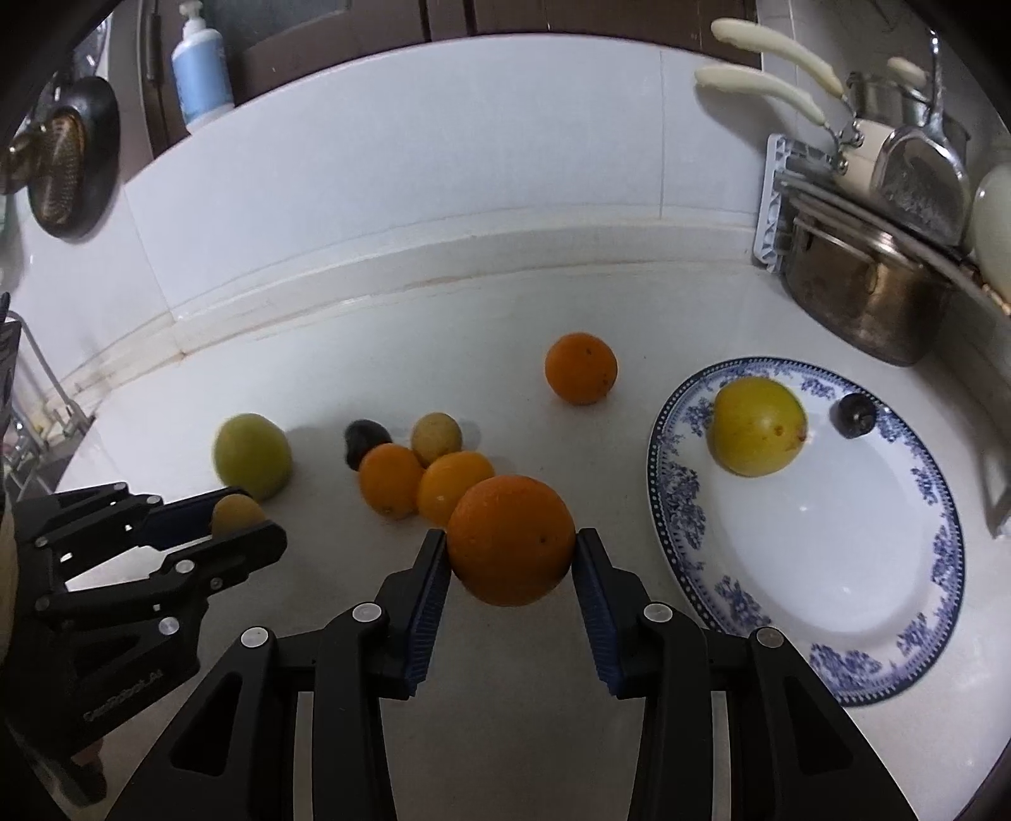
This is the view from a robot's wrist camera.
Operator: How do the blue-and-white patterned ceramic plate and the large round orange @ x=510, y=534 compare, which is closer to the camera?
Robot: The large round orange is in front.
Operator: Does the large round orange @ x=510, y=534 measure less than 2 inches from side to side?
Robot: Yep.
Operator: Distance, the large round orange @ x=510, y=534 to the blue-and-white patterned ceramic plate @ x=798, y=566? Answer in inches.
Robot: Around 5.4 inches, point to point.
